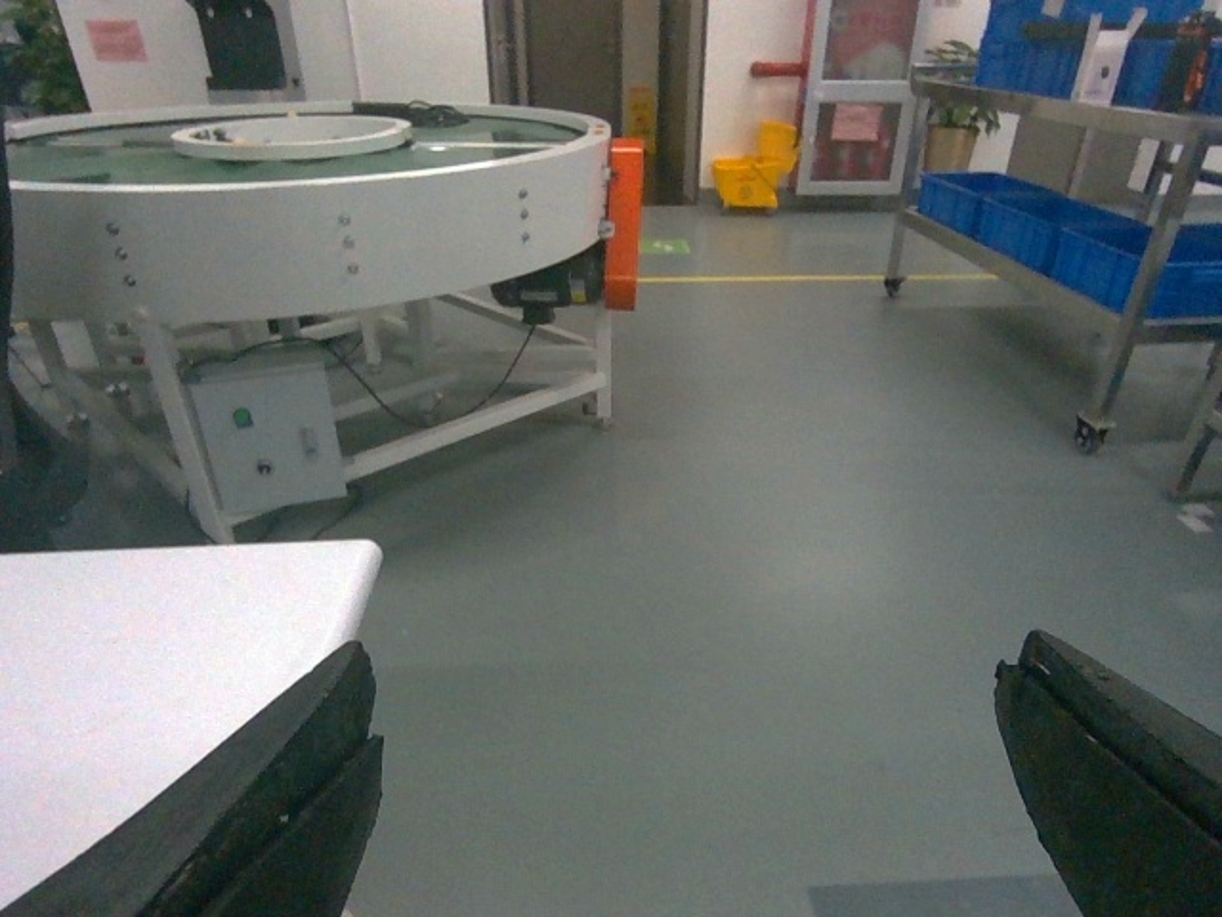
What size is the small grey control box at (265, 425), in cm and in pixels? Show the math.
Physical span: about 33.1 cm
Edge pixels: (251, 354), (281, 506)
Span in pixels = sqrt((281 - 251)^2 + (506 - 354)^2) = 155 px
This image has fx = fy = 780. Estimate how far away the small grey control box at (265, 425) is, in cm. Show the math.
Depth = focal length * physical span / span in pixels = 780 * 33.1 / 155 = 166.6 cm
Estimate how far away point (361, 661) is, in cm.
9.7
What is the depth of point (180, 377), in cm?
148.6
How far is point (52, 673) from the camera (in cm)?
44.9
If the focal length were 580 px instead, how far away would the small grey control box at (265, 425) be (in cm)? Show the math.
Depth = focal length * physical span / span in pixels = 580 * 33.1 / 155 = 123.9 cm
